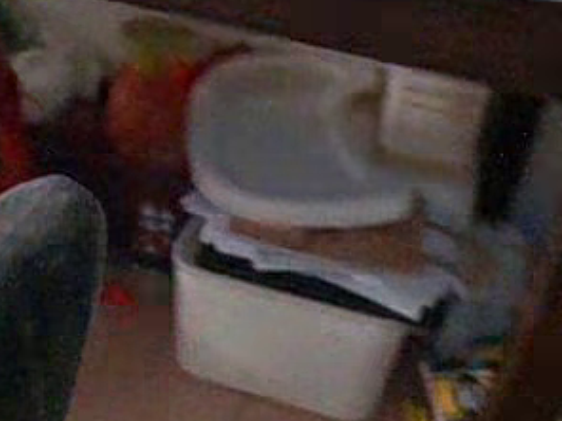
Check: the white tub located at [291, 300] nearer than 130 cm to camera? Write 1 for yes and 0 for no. 1
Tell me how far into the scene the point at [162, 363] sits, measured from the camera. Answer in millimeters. 1060 mm
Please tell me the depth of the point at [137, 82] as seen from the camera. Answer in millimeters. 1125 mm
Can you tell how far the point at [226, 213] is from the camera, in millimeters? 946 mm
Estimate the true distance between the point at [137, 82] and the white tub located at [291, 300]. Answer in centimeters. 42.4 cm
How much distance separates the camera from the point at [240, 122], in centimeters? 109.0 cm
